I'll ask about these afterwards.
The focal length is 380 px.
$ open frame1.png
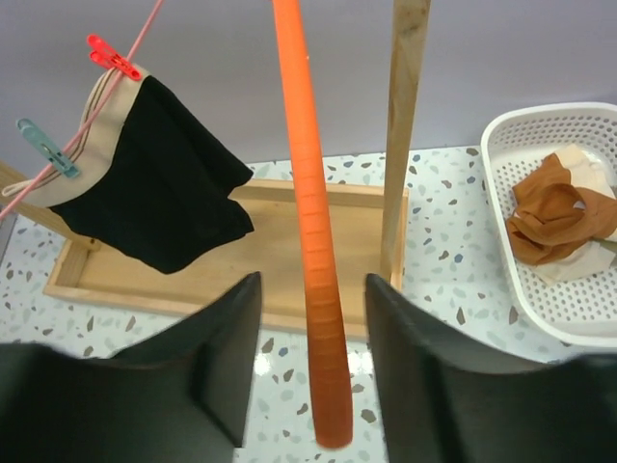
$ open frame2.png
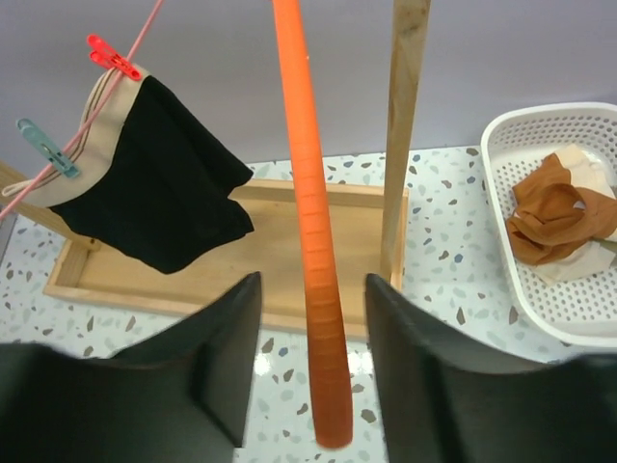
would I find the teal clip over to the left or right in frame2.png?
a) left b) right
a

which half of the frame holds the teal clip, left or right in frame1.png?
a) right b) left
b

